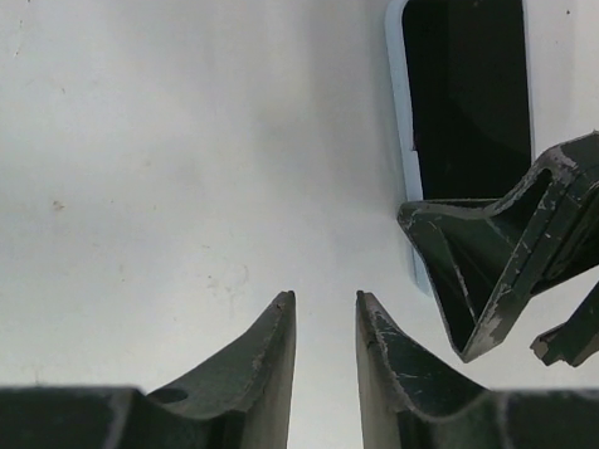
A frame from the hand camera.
How far to go forward till I'm level with the phone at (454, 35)?
1. 0.135 m 2. 0.091 m 3. 0.061 m
1.
does the gripper's pointing line pass within 0.032 m of the phone
1. No 2. Yes
1.
